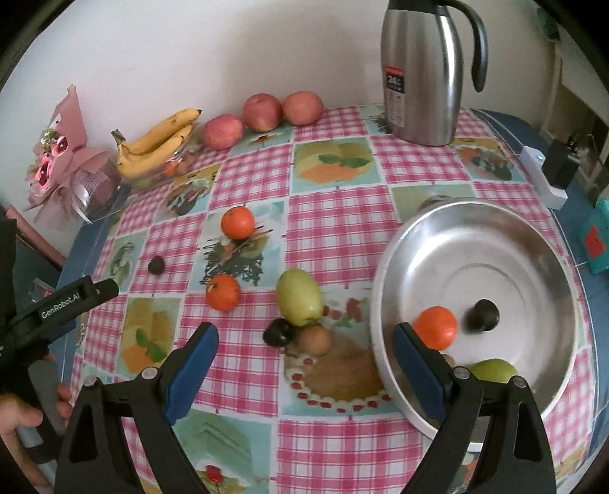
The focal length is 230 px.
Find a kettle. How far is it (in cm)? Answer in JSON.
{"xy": [418, 76], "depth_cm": 20.6}
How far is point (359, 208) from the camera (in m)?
0.256
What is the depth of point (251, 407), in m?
0.177
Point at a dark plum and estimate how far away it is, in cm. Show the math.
Position in the image: (277, 333)
Edges: (270, 346), (287, 322)
Size in pixels = √((287 - 270)² + (346 - 322)²) = 29 px
Physical size ≈ 2.5 cm
Distance = focal length × physical size / size in pixels = 230 × 2.5 / 29 = 19.8 cm
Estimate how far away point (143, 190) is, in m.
0.406
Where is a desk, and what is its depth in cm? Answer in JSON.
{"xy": [342, 436], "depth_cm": 15.0}
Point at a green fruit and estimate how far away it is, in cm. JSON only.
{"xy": [299, 303], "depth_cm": 18.3}
